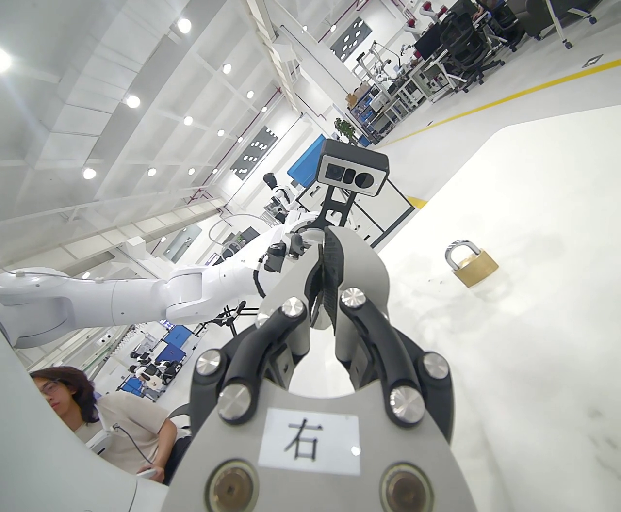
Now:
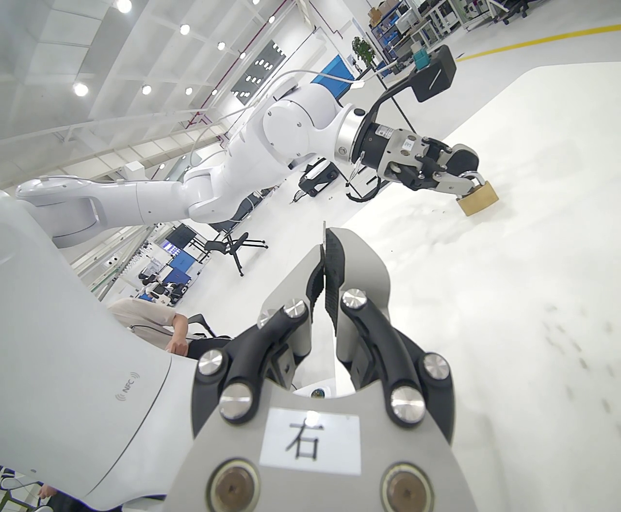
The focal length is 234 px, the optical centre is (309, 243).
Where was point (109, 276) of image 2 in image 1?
[101, 355]
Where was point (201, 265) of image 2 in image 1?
[197, 338]
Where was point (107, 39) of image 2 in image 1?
[116, 130]
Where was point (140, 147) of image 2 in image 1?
[143, 223]
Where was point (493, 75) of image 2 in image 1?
[463, 136]
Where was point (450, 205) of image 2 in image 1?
[447, 275]
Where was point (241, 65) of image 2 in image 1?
[239, 147]
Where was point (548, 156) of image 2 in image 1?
[540, 215]
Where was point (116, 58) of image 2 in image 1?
[124, 146]
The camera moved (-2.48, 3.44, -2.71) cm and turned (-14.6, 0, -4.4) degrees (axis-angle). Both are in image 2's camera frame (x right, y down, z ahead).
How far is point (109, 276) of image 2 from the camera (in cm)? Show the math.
Match in image 1: (101, 355)
Lens distortion: too large to triangulate
Depth by eye ~ 424.8 cm
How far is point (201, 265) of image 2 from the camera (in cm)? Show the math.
Match in image 1: (197, 338)
Lens distortion: small
With the camera's turn undone = (197, 338) rotated by (14.6, 0, 4.4) degrees = (200, 266)
Parallax in x = 200 - 201 = -1 px, too small to triangulate
Depth by eye ~ 475.9 cm
